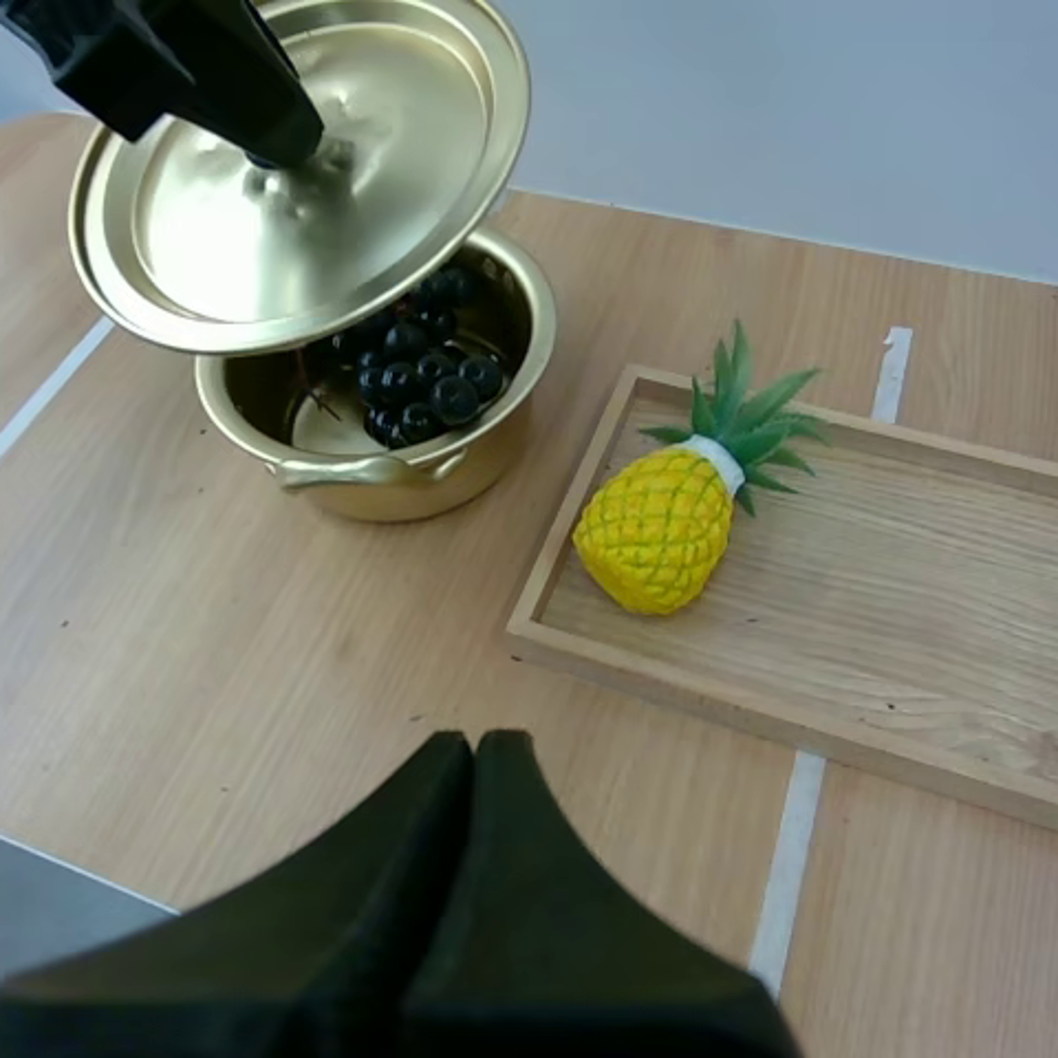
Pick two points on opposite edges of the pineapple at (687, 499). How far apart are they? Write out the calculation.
Real size ≈ 12.6 cm
Endpoints: (609, 592), (793, 375)
Size in the image = √((793 - 609)² + (592 - 375)²) = 285 px
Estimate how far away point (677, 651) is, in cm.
36.4
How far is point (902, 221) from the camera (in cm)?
48.0
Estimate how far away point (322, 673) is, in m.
0.378
